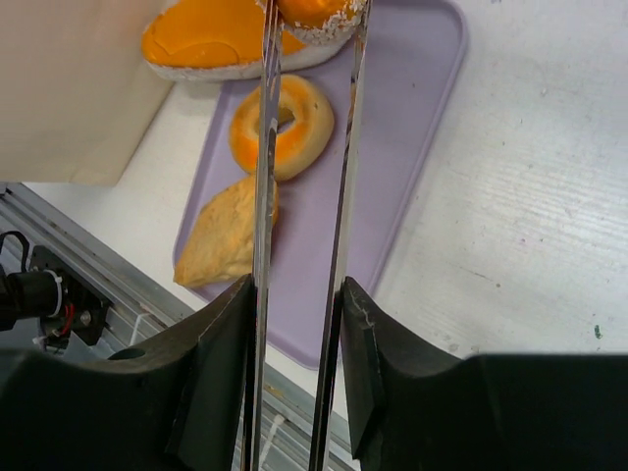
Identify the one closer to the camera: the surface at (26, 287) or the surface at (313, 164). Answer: surface at (313, 164)
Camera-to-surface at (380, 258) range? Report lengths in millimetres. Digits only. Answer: 305
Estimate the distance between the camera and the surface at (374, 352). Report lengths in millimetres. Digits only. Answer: 77
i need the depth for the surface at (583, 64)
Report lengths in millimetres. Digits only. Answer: 241
